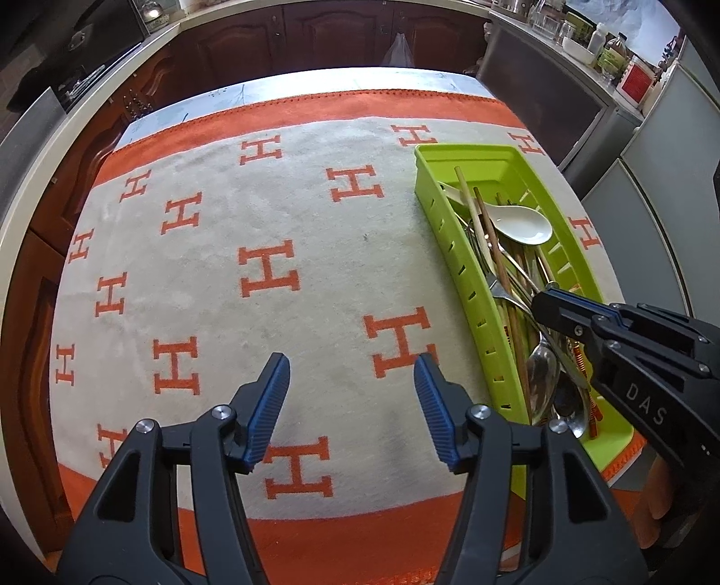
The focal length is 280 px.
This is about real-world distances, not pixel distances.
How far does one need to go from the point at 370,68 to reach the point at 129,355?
51.6cm

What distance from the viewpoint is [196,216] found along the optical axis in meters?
0.228

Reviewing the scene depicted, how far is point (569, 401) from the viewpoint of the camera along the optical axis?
0.493 ft

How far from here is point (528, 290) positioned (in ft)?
0.617

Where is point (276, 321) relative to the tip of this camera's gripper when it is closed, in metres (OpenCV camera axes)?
(-0.055, -0.007, 0.061)

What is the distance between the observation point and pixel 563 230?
0.610 ft

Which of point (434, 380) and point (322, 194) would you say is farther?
point (322, 194)

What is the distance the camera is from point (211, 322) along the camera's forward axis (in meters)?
0.189

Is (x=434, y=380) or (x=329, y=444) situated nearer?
(x=434, y=380)

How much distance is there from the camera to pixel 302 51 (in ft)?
2.246

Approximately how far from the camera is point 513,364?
0.137m

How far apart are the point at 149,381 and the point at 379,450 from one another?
0.601 feet

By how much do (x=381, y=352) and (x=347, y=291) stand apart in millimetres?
51

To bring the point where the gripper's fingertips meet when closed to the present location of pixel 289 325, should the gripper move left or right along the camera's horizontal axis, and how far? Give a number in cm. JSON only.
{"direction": "left", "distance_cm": 4.5}

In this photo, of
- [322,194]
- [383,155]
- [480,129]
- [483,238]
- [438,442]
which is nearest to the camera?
[438,442]

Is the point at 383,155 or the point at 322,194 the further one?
the point at 383,155

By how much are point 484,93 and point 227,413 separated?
21.01 inches

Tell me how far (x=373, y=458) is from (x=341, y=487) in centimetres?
3.0

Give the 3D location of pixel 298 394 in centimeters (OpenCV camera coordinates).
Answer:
(-3.6, 7.5, 17.2)

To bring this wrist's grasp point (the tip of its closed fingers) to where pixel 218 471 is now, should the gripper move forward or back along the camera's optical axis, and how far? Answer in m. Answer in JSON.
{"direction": "back", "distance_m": 0.080}

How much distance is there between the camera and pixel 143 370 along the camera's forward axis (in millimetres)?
170

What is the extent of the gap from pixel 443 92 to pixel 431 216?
277mm

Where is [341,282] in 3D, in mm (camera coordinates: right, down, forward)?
(-8, 0, 205)

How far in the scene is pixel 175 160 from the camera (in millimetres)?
263

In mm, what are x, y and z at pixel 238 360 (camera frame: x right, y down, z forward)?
(-81, 55, 179)

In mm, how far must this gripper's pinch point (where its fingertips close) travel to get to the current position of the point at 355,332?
60

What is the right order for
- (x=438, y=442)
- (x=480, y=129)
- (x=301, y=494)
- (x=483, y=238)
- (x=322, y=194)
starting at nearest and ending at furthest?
1. (x=438, y=442)
2. (x=301, y=494)
3. (x=483, y=238)
4. (x=322, y=194)
5. (x=480, y=129)
